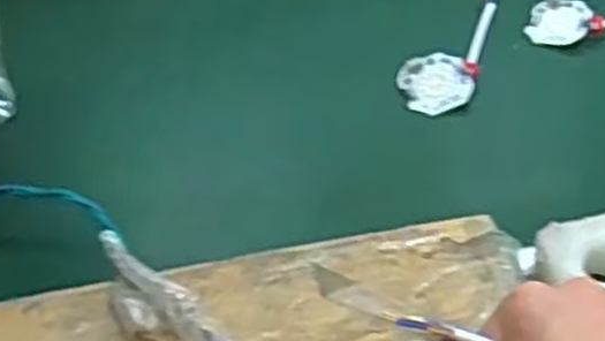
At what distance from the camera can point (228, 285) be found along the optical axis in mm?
513

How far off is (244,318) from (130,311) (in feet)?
0.194

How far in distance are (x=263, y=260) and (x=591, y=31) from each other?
0.343m

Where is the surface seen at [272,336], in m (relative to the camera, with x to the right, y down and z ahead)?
(-0.016, 0.089, 0.488)

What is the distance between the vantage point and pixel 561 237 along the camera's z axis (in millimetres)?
508

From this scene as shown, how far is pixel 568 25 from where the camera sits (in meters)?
0.701

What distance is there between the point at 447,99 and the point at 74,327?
304 mm

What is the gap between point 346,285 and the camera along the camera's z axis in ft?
1.668

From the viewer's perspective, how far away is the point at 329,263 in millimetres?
520

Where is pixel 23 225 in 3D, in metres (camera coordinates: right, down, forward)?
(-0.157, 0.032, 0.546)

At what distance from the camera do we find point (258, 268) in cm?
52.2

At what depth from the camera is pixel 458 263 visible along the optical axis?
51.1cm

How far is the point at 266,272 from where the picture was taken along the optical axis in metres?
0.520

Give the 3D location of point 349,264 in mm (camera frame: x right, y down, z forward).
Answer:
(27, 54, 519)

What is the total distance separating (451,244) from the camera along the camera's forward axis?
1.710 feet
